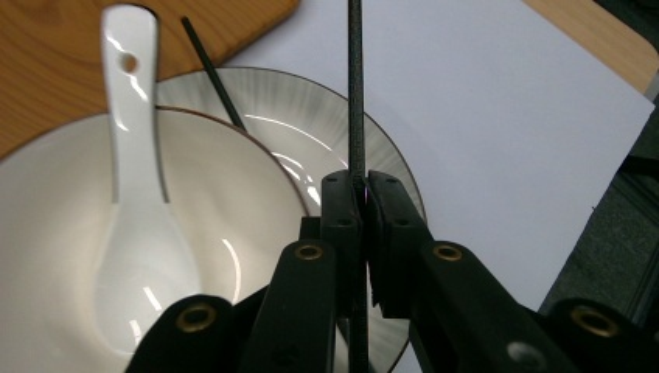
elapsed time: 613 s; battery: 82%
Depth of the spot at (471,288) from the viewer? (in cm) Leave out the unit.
6.1
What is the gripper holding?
The gripper is holding a thin, dark stick.
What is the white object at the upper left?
It is a white spoon with a hole in its handle.
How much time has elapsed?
613 seconds
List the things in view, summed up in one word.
Tableware
